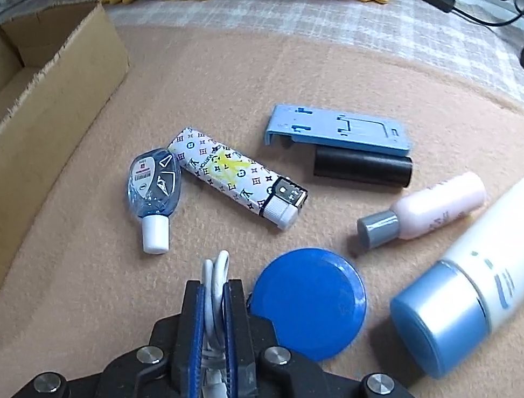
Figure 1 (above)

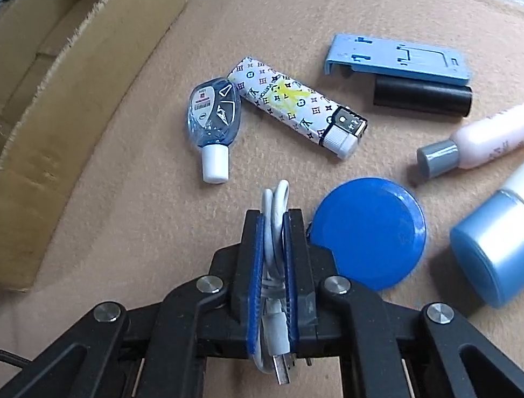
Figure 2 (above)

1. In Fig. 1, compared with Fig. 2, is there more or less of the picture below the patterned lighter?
less
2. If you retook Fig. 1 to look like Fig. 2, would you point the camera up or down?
down
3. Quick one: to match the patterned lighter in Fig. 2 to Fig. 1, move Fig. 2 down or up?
down
